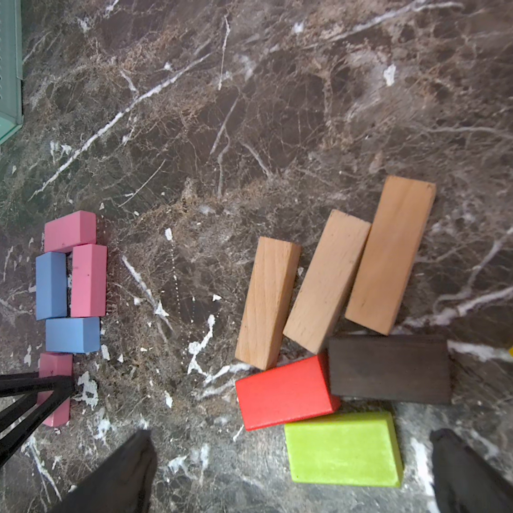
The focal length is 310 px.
Operator: If someone said the red block @ column 286, row 394 is to the right of the dark brown block @ column 395, row 368 in this photo, would they be right? Return JSON.
Robot: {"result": "no"}
Operator: To retreat from the dark brown block @ column 395, row 368, should a gripper at the image's centre head left or right in the picture? Return JSON.
Robot: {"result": "left"}
Operator: To move the lime-green block @ column 344, row 449 closer to the middle of the picture, which way would it have to go, right or left? Return JSON.
Robot: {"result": "left"}
